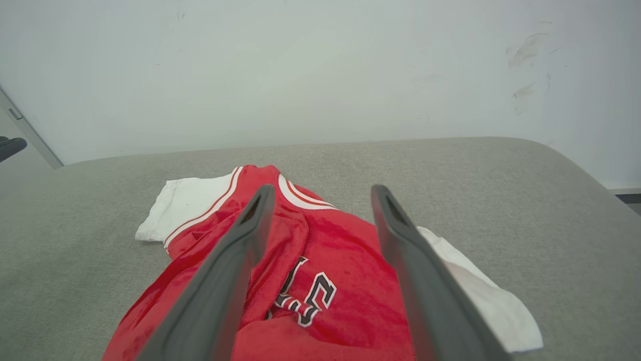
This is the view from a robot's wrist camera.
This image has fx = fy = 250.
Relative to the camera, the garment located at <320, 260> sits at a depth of 0.24 m.
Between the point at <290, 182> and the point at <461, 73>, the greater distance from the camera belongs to the point at <461, 73>.
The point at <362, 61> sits 0.54 m from the camera.
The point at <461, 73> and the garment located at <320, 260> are 0.54 m apart.
